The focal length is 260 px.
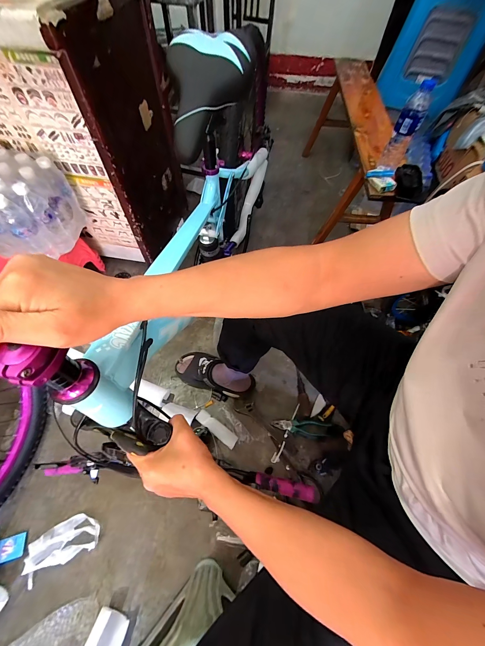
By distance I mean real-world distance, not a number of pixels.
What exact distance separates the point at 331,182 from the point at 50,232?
1.50m

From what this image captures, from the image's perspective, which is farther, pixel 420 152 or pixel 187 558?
pixel 420 152

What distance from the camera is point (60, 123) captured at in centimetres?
67.4

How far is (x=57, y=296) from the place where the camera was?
19.8 centimetres

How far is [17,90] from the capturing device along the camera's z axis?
0.62 m

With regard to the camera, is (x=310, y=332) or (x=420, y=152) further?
(x=420, y=152)

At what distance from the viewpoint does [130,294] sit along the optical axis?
0.24 metres

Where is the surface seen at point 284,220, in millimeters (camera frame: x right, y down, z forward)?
(216, -530, 1355)

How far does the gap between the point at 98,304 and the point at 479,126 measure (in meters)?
1.58

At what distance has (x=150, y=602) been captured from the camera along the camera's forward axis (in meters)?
0.64

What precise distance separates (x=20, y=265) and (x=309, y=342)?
15.70 inches

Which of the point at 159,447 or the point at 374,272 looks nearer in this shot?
the point at 374,272

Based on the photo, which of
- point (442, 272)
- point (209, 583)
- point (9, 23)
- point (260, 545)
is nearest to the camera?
point (442, 272)

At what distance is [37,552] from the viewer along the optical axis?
0.66 m

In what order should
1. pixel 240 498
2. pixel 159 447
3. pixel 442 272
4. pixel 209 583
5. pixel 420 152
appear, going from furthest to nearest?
pixel 420 152 → pixel 209 583 → pixel 159 447 → pixel 240 498 → pixel 442 272

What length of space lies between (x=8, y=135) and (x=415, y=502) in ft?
4.05

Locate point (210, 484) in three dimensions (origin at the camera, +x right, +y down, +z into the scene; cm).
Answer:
(-4.2, 21.6, 34.9)

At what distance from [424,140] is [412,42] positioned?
0.42 meters

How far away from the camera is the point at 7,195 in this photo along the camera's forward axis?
655 millimetres

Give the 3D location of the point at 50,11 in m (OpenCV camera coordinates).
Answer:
(-0.314, -0.508, 0.425)

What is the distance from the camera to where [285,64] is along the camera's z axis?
2.01 metres

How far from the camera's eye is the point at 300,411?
2.794ft

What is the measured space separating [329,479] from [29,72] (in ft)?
4.16
